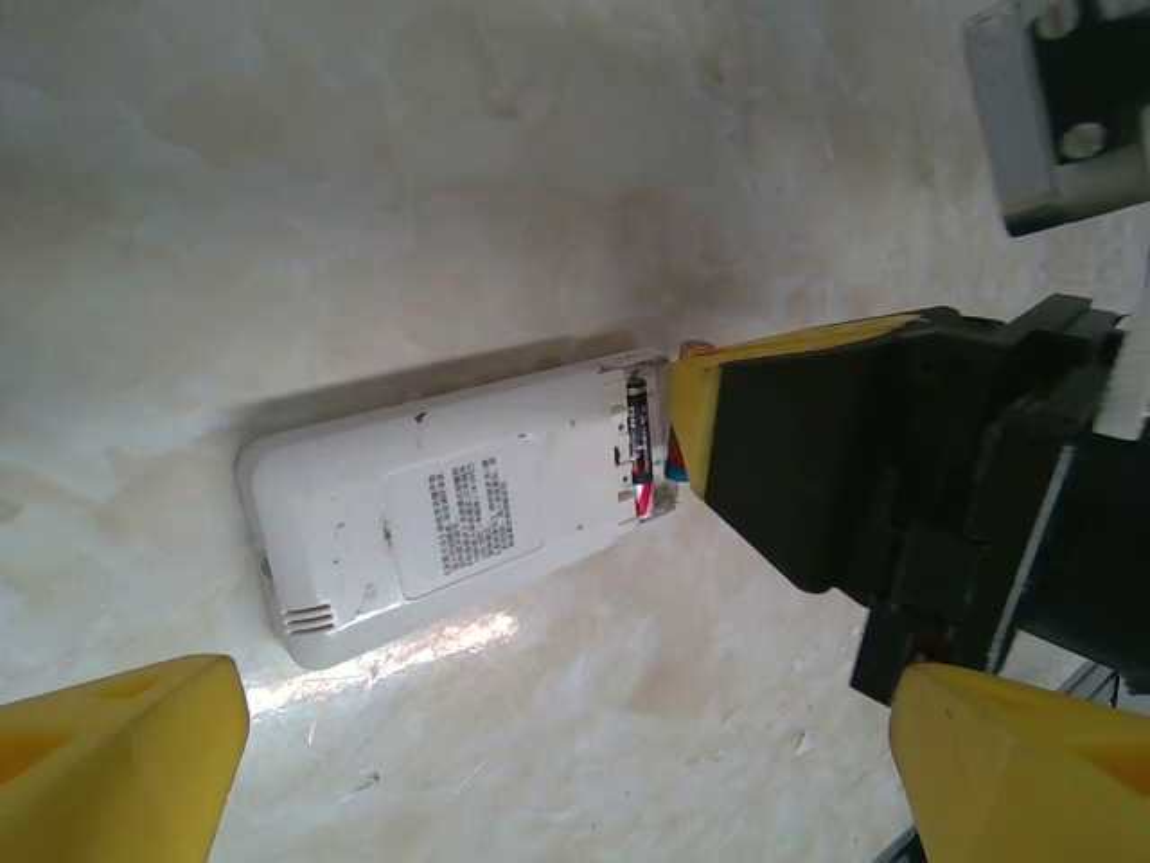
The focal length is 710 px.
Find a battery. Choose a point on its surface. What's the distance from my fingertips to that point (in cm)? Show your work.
Where the fingertips would meet: at (569, 695), depth ≈ 9.4 cm
Battery: at (636, 387), depth ≈ 20.5 cm
Ahead = object depth - fingertip depth = 20.5 - 9.4 = 11.1 cm
Right of the fingertips ≈ 2.1 cm
Down from the fingertips ≈ -4.9 cm
Total distance = √(ahead² + right² + down²) = √(11.1² + 2.1² + (-4.9)²) = 12.3 cm
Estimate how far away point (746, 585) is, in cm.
27.6
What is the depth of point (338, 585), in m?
0.153
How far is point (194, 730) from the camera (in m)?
0.083
